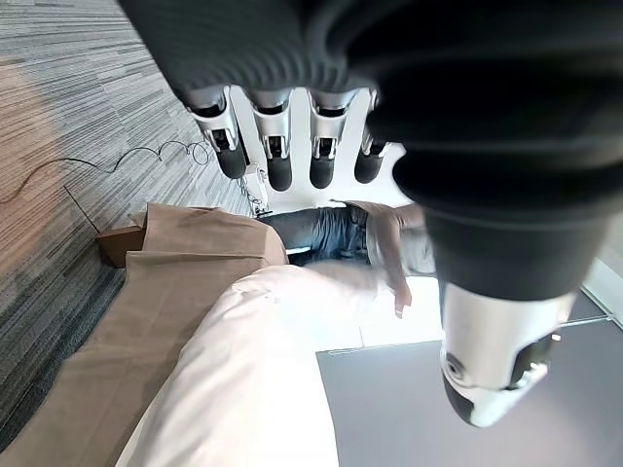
The distance between the camera and pixel [500, 408] comes out to 5 inches.
Relative to the camera, pixel [201, 89] sits at a depth of 4 inches.
The actual distance between pixel [136, 89] and pixel [201, 89] is close to 61 inches.
Measured point to point, pixel [422, 125] and pixel [49, 229] are 41 inches apart.
